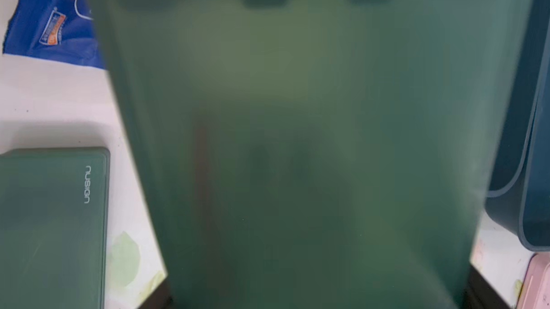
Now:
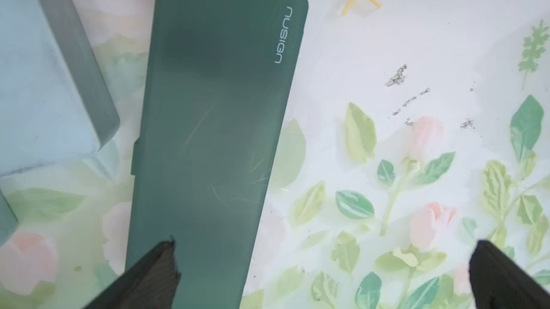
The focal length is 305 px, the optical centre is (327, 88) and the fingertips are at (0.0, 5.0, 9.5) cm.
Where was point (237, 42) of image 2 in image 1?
[53, 197]
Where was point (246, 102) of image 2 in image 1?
[68, 234]
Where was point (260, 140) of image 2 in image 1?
[85, 259]
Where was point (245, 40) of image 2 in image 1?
[59, 194]
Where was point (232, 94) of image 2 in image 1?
[56, 232]
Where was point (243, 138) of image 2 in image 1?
[71, 260]
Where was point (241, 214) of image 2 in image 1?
out of view
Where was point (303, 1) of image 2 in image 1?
[105, 154]
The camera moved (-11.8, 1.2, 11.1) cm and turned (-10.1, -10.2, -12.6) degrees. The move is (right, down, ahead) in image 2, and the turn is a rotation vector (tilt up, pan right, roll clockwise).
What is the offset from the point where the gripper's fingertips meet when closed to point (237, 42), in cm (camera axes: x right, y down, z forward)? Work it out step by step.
Match in image 1: (53, 197)
Lens distortion: small
With the camera's turn undone = (53, 197) rotated by (10.1, 10.2, 12.6) degrees = (135, 83)
Shift in x = 135 − 237 = -102 px
Pixels from centre = 135 − 327 = -192 px
Depth = (focal length × move right − pixels from centre × move ahead) / shift = (305 × (-11.8) − (-192) × 11.1) / (-102) = (-3599 − (-2131.2)) / (-102) = -1467.8 / (-102) = 14.4 cm
Right of the camera ≈ -4.2 cm
Down from the camera ≈ -2.0 cm
Offset = (right, down, depth) − fingertips = (-4.2, -2.0, 14.4) − (0.0, 5.0, 9.5) = (-4.2, -7.0, 4.9) cm
Is that point where the fingertips would close? no
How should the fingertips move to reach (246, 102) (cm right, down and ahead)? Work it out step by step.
Match in image 1: (68, 234)
Lens distortion: small
With the camera's turn undone = (68, 234) rotated by (10.1, 10.2, 12.6) degrees = (144, 116)
Shift in x = 144 − 246 = -102 px
Pixels from centre = 144 − 327 = -183 px
Depth = (focal length × move right − pixels from centre × move ahead) / shift = (305 × (-11.8) − (-183) × 11.1) / (-102) = (-3599 − (-2031.3)) / (-102) = -1567.7 / (-102) = 15.4 cm
Right of the camera = (x − centre x) × depth / focal length = (246 − 327) × 15.4 / 305 = -4.1 cm
Down from the camera = (y − centre y) × depth / focal length = (102 − 88) × 15.4 / 305 = 0.7 cm
Offset = (right, down, depth) − fingertips = (-4.1, 0.7, 15.4) − (0.0, 5.0, 9.5) = (-4.1, -4.3, 5.9) cm
Is that point where the fingertips would close? no
